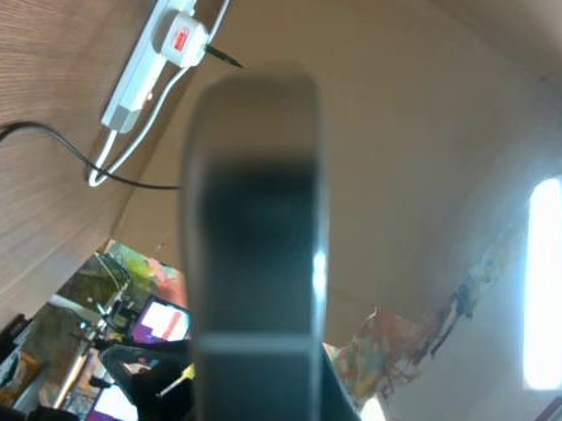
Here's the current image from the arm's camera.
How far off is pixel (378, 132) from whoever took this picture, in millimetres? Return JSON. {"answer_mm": 874}
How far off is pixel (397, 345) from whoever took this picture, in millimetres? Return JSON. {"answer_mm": 2926}
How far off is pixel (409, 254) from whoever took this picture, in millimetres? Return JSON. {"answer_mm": 982}
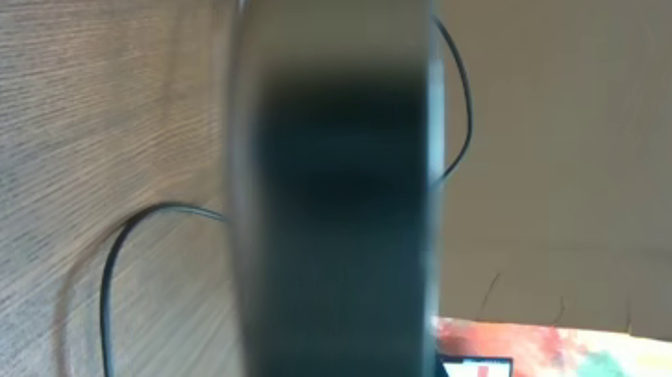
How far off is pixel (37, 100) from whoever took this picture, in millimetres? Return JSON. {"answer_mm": 222}
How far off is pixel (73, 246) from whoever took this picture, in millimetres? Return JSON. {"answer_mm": 253}
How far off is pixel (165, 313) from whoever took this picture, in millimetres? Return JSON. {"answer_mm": 346}
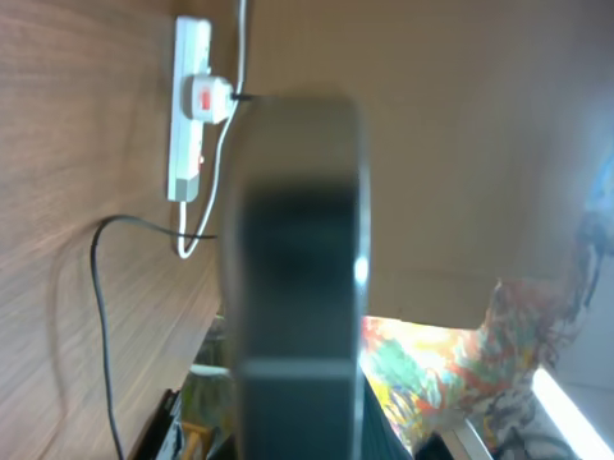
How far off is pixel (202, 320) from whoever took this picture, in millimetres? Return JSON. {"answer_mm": 803}
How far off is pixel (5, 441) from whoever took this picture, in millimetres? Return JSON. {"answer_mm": 266}
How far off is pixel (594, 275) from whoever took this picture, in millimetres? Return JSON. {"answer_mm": 2610}
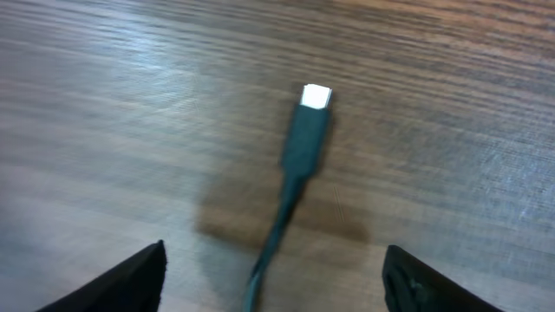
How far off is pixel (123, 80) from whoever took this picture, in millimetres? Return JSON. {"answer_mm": 102}
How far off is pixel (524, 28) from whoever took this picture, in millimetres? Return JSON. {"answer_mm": 86}
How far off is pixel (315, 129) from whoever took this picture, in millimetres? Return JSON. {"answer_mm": 95}
